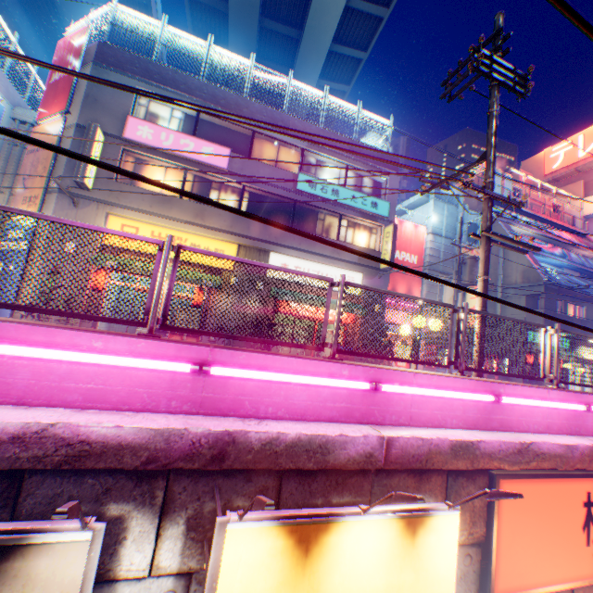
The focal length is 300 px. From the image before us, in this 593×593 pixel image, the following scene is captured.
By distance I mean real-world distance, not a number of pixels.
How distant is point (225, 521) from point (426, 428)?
303 cm

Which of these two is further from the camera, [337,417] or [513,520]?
[513,520]

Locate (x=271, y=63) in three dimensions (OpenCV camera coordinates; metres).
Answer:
(-2.17, -20.58, 26.19)

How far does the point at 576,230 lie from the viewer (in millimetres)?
31719

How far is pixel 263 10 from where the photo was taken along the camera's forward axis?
22000 millimetres

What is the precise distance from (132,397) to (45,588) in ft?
4.92

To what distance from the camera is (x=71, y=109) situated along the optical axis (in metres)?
13.0

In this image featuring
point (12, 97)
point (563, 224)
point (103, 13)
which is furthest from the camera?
point (563, 224)

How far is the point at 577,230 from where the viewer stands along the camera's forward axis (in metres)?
31.8

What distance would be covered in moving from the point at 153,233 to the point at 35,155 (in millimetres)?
6338

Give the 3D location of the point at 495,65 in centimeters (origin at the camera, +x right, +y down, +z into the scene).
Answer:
(480, -558, 716)

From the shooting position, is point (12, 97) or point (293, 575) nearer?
point (293, 575)

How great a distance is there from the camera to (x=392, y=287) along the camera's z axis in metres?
19.1

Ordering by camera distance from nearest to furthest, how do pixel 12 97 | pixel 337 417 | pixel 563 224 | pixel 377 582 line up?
pixel 377 582 < pixel 337 417 < pixel 12 97 < pixel 563 224

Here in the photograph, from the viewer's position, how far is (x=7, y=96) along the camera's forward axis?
16.3 m

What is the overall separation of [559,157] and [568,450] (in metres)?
52.3

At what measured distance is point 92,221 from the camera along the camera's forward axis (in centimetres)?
1246

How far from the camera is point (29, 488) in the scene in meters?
2.62

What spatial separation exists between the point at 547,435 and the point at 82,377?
6904 millimetres

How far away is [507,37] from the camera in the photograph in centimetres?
734

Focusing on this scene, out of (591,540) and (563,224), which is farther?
(563,224)

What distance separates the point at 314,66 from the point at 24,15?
26.1 meters

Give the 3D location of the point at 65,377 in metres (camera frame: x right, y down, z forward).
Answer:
(-2.39, 0.84, 3.07)
